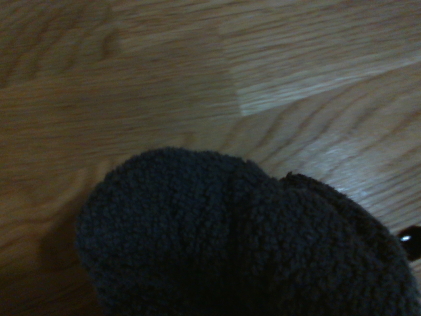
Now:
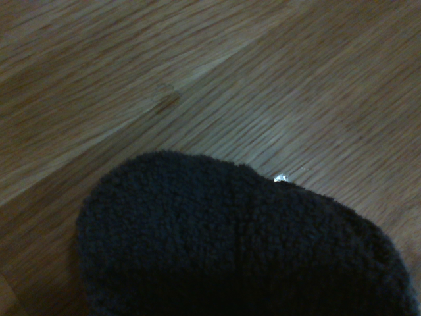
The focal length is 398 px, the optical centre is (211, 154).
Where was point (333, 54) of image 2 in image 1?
out of view
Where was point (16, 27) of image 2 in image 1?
out of view
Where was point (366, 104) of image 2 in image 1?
out of view
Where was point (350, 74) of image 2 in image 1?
out of view
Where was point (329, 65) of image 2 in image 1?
out of view
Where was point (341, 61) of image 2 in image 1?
out of view
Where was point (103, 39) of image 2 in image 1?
out of view
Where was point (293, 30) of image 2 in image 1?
out of view
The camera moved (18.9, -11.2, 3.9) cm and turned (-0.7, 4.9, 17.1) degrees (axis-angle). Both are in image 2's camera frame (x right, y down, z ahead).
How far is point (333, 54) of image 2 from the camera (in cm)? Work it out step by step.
Same point in image 1: out of view, so can't triangulate
Depth by eye ≈ 20.7 cm
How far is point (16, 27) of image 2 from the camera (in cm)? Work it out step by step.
Same point in image 1: out of view, so can't triangulate
Depth by eye ≈ 19.1 cm
